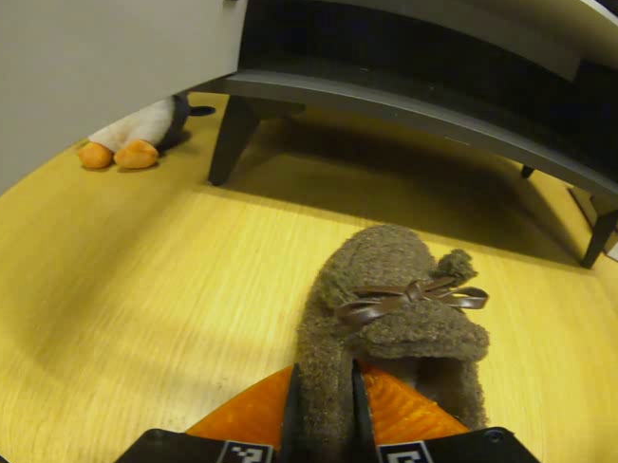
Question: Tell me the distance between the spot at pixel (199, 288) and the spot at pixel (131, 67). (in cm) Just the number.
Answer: 15.6

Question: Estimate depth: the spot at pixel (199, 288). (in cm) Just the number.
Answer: 19.1

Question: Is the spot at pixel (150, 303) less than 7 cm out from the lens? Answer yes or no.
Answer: No.

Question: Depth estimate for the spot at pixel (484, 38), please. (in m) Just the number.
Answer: 0.317

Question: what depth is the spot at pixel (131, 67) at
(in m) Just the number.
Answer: 0.101

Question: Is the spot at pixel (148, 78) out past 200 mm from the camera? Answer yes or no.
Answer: No.

